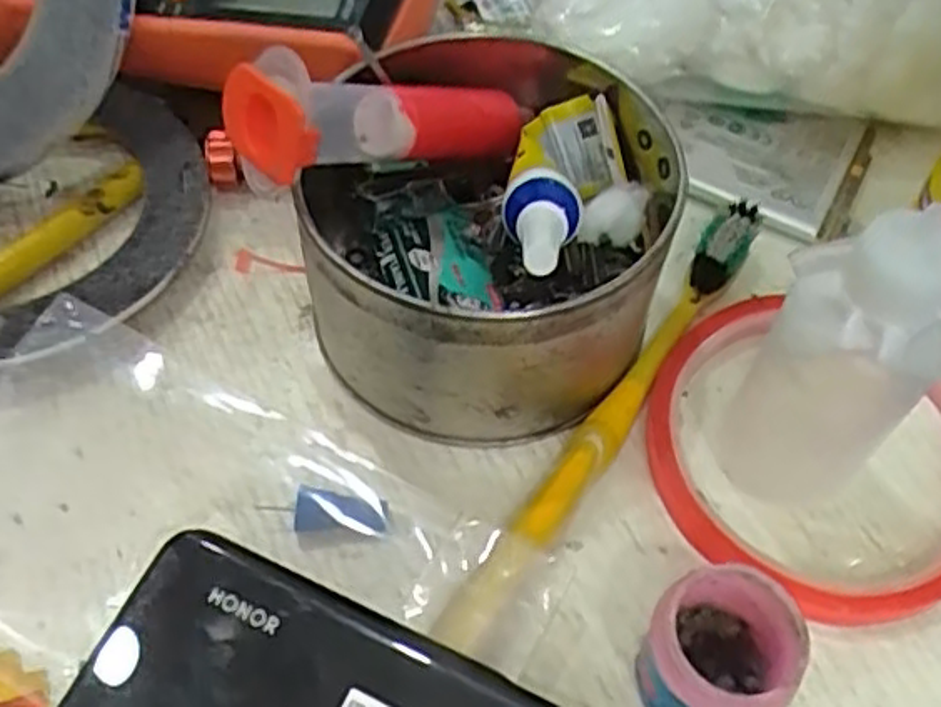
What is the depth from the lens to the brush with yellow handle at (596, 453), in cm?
24.5
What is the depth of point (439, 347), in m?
0.213
